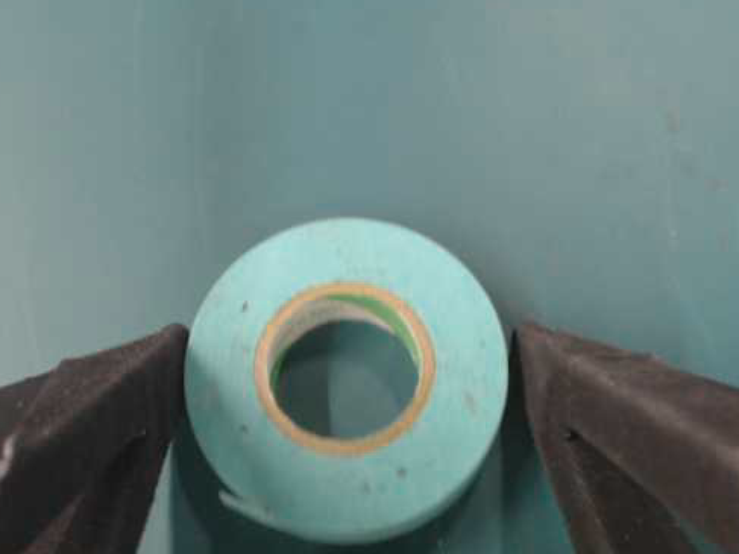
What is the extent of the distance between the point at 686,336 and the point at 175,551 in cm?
9.4

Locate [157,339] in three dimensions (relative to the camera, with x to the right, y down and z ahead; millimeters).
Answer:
(-32, 9, 147)

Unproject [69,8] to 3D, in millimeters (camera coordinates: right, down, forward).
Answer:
(-63, -56, 206)

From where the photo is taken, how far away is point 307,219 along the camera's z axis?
18.4 centimetres

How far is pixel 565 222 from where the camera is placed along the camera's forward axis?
18.1 cm

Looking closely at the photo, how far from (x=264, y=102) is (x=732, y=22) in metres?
0.092

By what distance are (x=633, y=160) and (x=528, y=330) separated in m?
0.044

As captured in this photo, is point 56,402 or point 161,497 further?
point 161,497

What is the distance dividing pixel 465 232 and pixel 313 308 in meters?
0.033

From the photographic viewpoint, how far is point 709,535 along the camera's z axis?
9.9cm

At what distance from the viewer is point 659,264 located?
0.581 feet

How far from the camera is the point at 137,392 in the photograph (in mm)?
135

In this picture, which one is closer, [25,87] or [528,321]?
[528,321]

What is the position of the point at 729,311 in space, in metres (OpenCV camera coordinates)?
(0.062, 0.006, 0.173)

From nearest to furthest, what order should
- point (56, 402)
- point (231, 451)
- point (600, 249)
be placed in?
point (56, 402) < point (231, 451) < point (600, 249)

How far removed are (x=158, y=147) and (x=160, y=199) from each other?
1.1 centimetres

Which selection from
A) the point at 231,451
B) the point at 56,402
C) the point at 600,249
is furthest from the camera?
the point at 600,249

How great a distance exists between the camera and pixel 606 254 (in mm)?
178

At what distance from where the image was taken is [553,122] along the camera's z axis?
7.46 inches

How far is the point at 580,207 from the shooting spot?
18.2 centimetres

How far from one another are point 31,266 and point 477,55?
0.095 m

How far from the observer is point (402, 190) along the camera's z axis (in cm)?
18.5
